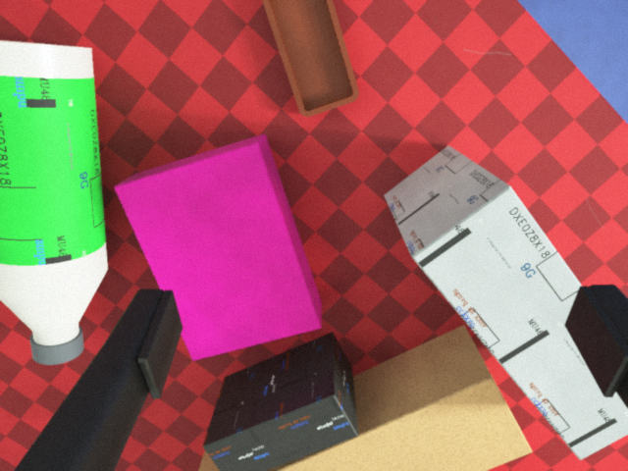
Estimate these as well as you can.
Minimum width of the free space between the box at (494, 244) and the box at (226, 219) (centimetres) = 6
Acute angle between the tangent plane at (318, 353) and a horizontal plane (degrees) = 90
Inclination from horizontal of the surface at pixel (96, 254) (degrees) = 83
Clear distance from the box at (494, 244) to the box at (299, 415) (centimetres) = 9
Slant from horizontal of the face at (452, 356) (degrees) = 90
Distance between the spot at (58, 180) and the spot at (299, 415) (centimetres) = 19
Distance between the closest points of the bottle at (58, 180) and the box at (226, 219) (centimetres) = 1
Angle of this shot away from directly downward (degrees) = 20
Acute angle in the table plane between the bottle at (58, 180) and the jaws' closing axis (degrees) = 84
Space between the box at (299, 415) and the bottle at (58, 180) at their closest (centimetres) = 9
